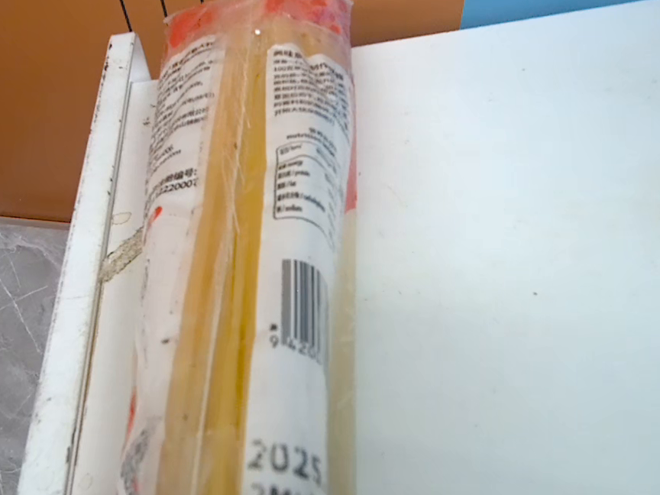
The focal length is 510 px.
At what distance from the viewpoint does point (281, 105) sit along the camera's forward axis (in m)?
0.145

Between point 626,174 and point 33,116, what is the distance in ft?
1.789

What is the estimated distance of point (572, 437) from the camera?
14.3 centimetres

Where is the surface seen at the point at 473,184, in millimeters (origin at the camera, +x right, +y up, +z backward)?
(49, 21, -195)

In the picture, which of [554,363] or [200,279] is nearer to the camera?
[200,279]

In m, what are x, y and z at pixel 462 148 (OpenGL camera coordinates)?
(0.048, 0.035, -0.206)

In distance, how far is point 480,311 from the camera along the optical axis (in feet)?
0.541

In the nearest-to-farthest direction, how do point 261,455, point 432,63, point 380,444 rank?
1. point 261,455
2. point 380,444
3. point 432,63

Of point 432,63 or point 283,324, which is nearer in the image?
point 283,324

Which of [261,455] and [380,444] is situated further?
[380,444]

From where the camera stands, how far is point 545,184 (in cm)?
19.4

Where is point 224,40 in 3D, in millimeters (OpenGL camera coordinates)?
(-35, 63, -165)

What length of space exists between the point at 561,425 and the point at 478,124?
11.1cm

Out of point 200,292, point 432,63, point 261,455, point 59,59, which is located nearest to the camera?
point 261,455

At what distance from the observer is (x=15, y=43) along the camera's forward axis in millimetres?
450

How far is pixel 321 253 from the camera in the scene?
0.121 meters

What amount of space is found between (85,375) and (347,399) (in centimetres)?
7.1

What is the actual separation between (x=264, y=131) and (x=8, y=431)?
49.6 centimetres

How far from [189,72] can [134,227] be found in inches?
1.94

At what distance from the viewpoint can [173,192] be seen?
0.422 feet

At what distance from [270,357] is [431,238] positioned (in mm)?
97

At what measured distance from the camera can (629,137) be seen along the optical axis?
0.681 feet

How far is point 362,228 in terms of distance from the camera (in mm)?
185
